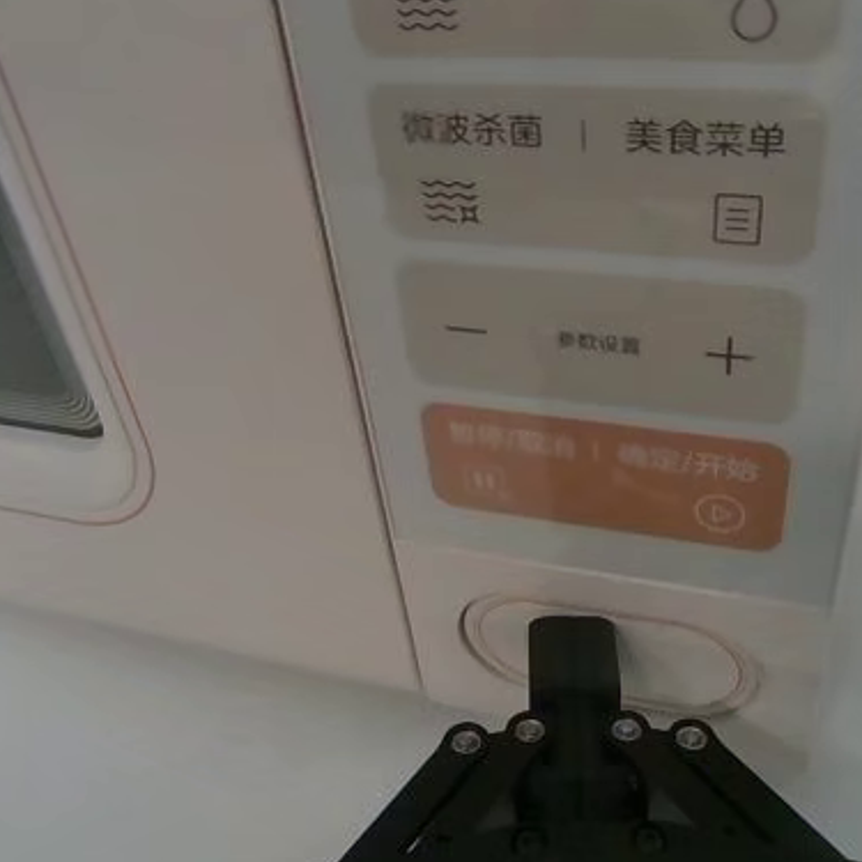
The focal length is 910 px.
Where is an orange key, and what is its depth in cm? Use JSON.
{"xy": [605, 479], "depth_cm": 14.5}
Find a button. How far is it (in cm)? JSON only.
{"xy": [679, 663], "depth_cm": 16.9}
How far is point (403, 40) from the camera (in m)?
0.114
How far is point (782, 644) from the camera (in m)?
0.156
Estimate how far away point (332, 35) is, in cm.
11.6
